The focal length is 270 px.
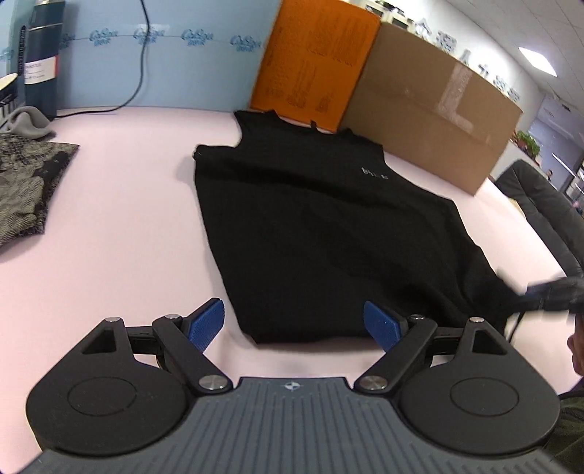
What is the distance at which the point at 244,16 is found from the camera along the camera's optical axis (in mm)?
337

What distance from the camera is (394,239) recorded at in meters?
0.30

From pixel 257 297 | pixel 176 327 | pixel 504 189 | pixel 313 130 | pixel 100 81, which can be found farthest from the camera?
pixel 504 189

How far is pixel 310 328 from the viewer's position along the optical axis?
182 millimetres

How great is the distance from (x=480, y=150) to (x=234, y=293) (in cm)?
65.4

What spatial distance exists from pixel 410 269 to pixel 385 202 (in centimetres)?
11.8

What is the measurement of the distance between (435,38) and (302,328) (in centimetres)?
456.9

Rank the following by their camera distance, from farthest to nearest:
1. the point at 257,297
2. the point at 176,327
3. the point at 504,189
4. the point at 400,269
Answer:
the point at 504,189 → the point at 400,269 → the point at 257,297 → the point at 176,327

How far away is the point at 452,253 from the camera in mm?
326

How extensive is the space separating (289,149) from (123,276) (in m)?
0.30

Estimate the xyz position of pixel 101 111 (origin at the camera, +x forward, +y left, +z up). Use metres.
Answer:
(0.346, 0.329, 0.219)

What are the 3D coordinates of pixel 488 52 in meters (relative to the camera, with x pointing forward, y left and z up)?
(2.807, -3.275, 3.102)

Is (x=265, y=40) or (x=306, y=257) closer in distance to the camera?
(x=306, y=257)

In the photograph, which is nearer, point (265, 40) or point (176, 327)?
point (176, 327)

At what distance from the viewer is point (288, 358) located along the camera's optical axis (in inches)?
6.67

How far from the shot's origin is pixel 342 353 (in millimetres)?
183

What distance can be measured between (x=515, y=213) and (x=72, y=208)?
1146 millimetres

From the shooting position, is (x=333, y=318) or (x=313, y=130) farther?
(x=313, y=130)

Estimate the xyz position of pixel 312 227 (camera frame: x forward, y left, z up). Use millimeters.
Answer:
(271, -20, 11)

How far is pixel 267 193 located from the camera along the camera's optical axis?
290 millimetres

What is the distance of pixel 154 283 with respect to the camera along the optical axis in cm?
17.7

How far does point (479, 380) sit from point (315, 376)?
129 mm

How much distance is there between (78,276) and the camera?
15.5 cm
